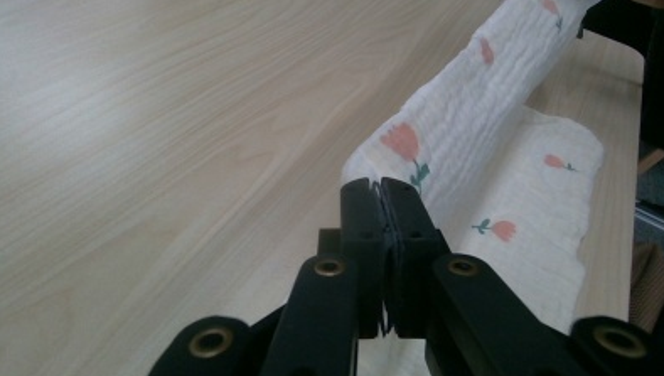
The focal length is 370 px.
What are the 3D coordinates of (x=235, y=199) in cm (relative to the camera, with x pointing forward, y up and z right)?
(22.5, -0.7, -5.9)

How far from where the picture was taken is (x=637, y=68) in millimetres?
414

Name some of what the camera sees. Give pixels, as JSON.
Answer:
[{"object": "cloth", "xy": [479, 91]}]

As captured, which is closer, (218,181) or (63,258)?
(63,258)

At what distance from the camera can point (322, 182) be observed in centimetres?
24.3

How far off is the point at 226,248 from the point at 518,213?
19.2 cm

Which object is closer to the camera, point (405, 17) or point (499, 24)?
point (499, 24)

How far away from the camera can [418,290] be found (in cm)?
7.4

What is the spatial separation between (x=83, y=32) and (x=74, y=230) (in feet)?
0.657

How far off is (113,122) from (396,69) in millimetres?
236

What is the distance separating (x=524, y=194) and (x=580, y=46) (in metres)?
0.291

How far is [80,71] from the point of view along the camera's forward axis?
0.277 metres

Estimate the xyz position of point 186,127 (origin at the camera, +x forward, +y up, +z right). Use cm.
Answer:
(25.6, 4.2, -10.1)

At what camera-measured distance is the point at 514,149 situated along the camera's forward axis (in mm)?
291

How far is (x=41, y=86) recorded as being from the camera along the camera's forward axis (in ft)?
0.858

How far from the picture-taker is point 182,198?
0.723 feet

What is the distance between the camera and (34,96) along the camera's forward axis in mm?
255
